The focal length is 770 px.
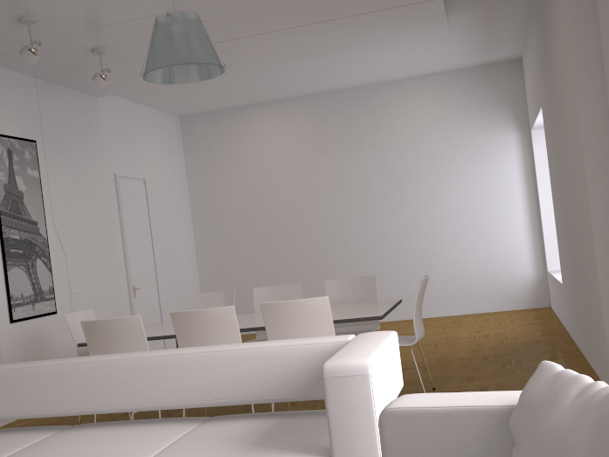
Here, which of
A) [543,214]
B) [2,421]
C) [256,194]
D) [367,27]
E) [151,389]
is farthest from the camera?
[256,194]

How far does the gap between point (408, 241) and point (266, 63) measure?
3918mm

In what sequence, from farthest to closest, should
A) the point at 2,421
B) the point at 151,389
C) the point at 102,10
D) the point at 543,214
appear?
the point at 543,214, the point at 2,421, the point at 102,10, the point at 151,389

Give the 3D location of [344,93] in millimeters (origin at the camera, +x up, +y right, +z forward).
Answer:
(1993, 594, 11573)

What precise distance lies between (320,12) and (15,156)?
3.22 metres

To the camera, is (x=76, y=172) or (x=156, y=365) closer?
(x=156, y=365)

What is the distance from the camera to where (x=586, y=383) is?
67.3 inches

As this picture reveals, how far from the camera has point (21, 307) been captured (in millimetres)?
7224

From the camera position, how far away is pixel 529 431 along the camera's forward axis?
1.75 metres

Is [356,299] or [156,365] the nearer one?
[156,365]

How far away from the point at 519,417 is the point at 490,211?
31.3ft

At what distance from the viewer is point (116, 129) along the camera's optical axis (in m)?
10.0

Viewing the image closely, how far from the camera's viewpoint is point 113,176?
32.0 ft

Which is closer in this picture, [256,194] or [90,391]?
[90,391]

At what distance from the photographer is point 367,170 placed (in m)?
11.5

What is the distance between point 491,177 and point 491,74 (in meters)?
1.45

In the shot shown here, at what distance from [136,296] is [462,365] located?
4583mm

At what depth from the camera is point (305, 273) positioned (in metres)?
11.7

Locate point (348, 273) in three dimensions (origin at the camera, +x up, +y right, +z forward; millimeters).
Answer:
(-667, 651, 11580)

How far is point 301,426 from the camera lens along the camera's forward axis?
3.24 metres

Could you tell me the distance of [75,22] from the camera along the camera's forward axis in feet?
21.0

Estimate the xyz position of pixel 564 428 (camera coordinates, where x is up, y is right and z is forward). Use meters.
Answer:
(-0.42, 0.54, 1.62)

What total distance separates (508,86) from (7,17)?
7191 mm
